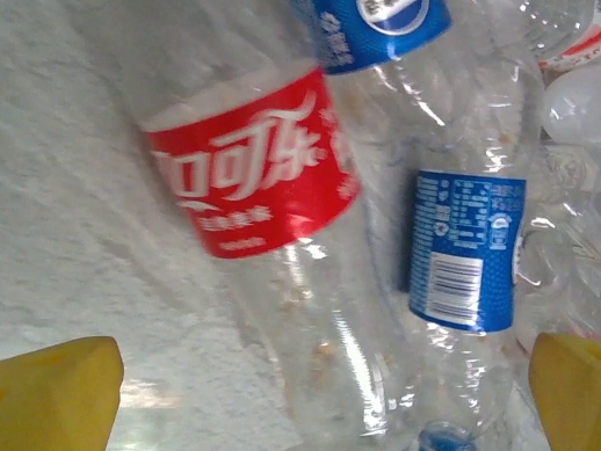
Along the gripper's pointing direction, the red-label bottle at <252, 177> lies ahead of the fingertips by 2.0 in.
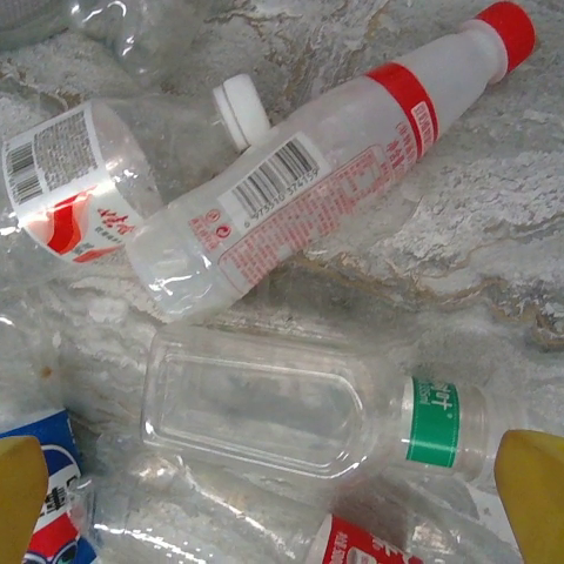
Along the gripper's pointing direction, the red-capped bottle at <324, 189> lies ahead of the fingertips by 4.6 in.
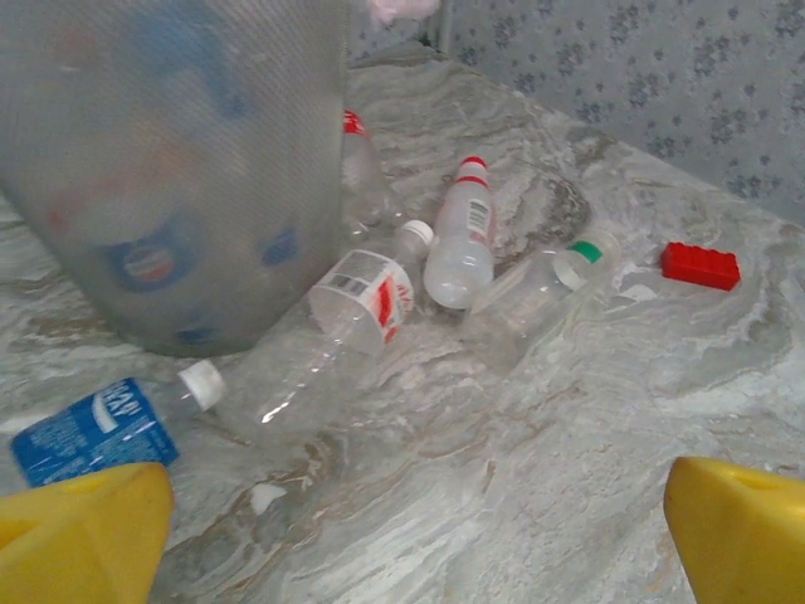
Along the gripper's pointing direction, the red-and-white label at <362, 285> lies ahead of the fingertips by 10.1 in.
